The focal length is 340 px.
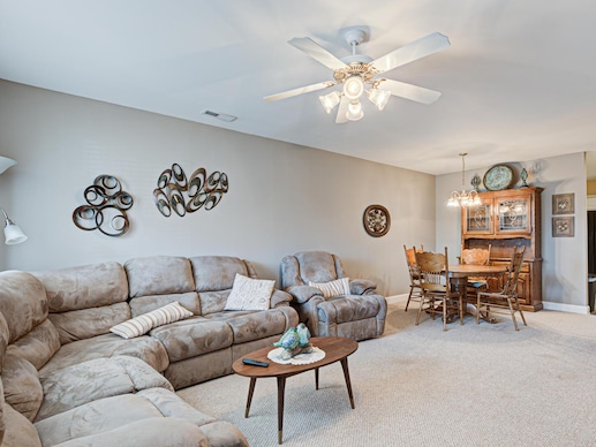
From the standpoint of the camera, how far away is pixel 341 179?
549 cm

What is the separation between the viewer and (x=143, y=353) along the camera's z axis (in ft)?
7.85

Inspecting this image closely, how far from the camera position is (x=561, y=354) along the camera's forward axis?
3488 mm

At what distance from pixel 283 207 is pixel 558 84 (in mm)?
3136

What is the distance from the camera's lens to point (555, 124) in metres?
4.02

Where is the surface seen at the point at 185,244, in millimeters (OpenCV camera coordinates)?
(-1266, 241, 3840)

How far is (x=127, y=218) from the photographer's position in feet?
11.4

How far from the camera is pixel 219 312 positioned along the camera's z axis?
3440 mm

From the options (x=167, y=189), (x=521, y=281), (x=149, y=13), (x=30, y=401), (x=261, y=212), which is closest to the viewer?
(x=30, y=401)

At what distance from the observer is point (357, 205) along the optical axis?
5.73 meters

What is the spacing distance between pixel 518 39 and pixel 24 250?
4126mm

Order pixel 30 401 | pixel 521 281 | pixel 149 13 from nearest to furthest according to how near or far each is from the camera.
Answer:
pixel 30 401 < pixel 149 13 < pixel 521 281

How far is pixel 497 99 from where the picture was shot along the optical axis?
330 cm

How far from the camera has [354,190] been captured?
568 cm

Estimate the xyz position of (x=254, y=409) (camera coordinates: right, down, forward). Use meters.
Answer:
(-0.31, 1.33, 2.42)

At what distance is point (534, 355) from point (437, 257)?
1465 mm

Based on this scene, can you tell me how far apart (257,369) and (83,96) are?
9.77ft

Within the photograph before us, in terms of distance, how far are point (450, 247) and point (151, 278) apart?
18.7 ft

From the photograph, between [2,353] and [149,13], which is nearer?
[2,353]

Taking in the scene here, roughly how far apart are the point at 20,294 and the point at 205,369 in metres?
1.43

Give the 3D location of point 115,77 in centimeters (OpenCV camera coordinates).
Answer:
(-151, -121, 287)

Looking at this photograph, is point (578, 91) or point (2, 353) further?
point (578, 91)
